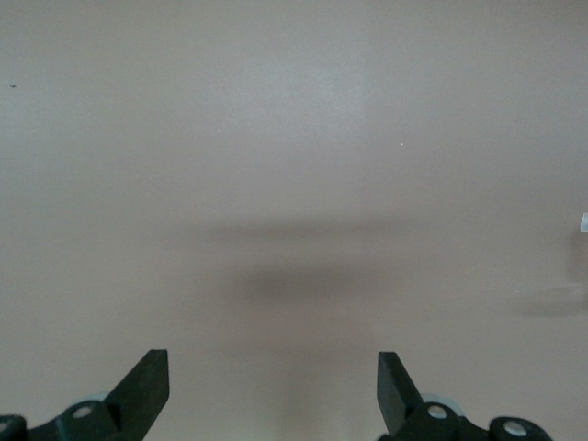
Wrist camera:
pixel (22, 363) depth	0.63 meters
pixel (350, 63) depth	0.51 meters
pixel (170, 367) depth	0.62 meters
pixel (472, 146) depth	0.53 meters
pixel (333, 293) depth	0.59 meters
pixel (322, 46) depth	0.51 meters
